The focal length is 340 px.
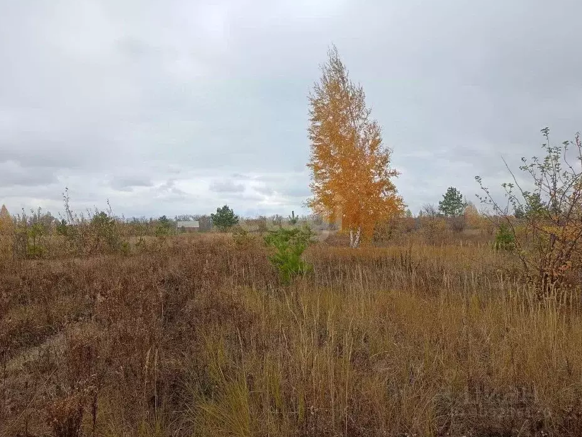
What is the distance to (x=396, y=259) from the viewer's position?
9507 millimetres

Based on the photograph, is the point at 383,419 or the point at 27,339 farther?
the point at 27,339

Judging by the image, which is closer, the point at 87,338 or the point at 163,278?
the point at 87,338

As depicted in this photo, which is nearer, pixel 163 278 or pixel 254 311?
pixel 254 311

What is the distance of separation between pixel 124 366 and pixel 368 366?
7.15ft

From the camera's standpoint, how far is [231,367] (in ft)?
10.4

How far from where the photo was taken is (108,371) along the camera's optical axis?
123 inches

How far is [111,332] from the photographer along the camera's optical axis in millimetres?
3590

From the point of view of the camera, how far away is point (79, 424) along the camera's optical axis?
6.66ft

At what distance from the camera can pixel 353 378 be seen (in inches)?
109

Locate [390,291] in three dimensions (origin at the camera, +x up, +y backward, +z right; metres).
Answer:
(-1.17, -5.51, 1.60)

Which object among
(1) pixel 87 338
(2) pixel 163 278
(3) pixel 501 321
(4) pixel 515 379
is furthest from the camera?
(2) pixel 163 278

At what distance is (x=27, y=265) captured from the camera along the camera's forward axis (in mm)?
8805

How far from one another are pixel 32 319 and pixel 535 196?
7.62 metres

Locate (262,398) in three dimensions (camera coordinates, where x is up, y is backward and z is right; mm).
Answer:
(-1348, -2555, -212)

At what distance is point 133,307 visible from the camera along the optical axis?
178 inches

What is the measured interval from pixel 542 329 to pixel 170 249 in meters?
10.9

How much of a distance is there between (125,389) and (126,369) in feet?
0.81

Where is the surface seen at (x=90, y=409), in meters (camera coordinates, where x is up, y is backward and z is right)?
(-1.38, -2.46, -1.45)

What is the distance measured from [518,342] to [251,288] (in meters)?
4.08

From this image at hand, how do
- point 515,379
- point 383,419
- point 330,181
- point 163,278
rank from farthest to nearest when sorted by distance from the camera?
point 330,181, point 163,278, point 515,379, point 383,419

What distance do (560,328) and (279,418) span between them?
123 inches

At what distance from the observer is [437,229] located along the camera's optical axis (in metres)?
22.3
